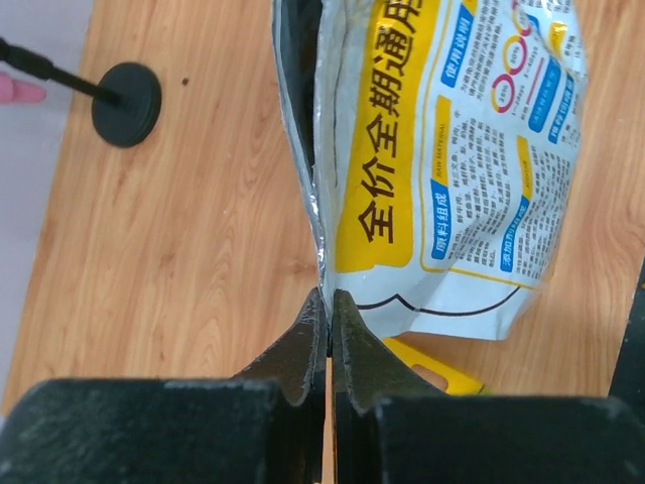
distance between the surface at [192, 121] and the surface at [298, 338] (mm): 478
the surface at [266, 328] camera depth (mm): 460
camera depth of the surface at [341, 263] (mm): 158
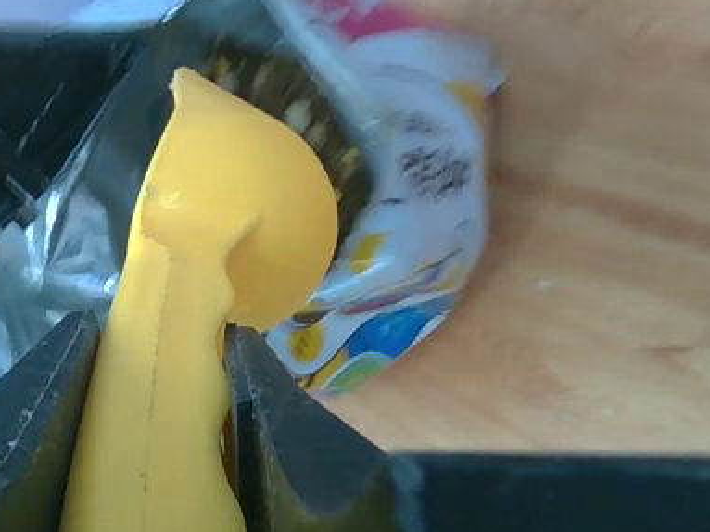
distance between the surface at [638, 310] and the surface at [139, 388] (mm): 397
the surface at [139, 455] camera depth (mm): 103
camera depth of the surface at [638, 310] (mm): 468
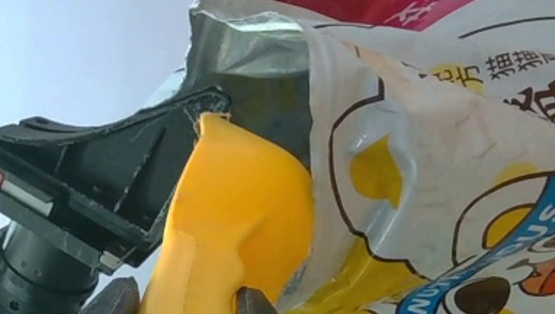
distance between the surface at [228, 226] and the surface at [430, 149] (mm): 81
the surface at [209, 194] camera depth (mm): 169
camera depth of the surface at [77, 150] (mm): 308
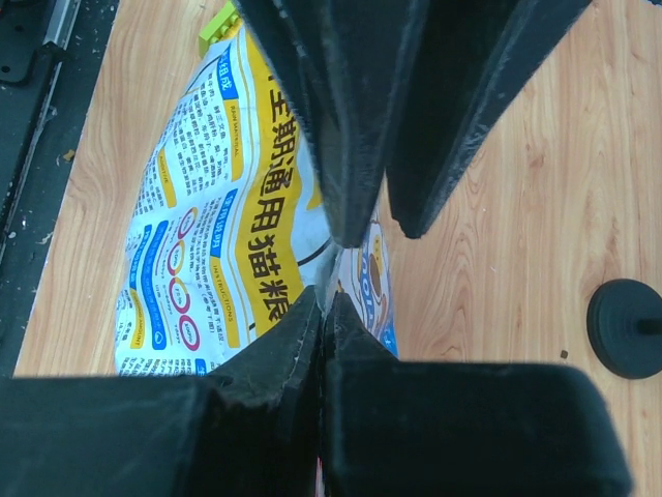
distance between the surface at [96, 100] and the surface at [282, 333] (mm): 385
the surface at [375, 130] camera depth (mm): 79
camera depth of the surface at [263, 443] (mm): 51
